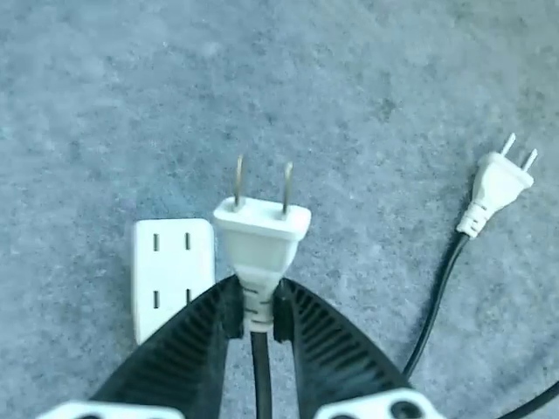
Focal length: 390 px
(1) What's the depth to the spot at 276,19? Answer in a sentence.
Solution: The camera sees the spot at 276,19 at a depth of 18.3 centimetres.
(2) How far away does the spot at 113,326 sit from the point where this was shot? Answer in a sentence.
Solution: The estimated depth of the spot at 113,326 from the camera is 16.0 centimetres.
(3) Where along the depth axis is the spot at 23,260, counting from the camera? Answer in a sentence.
Solution: Measured from the camera, the spot at 23,260 is 16.1 centimetres away.
(4) Guess how far the spot at 180,20 is from the lens. Answer in a sentence.
Solution: The camera is separated from the spot at 180,20 by 17.9 centimetres.
(5) What's the depth of the spot at 308,134 in this frame? Answer in a sentence.
Solution: Along the camera's viewing axis, the spot at 308,134 is 17.7 centimetres out.
(6) Range to the spot at 467,217? Answer in a sentence.
Solution: The spot at 467,217 sits 17.6 centimetres from the camera.
(7) From the camera, how far is the spot at 249,158? Answer in a sentence.
Solution: The spot at 249,158 appears at a camera distance of 17.4 centimetres.
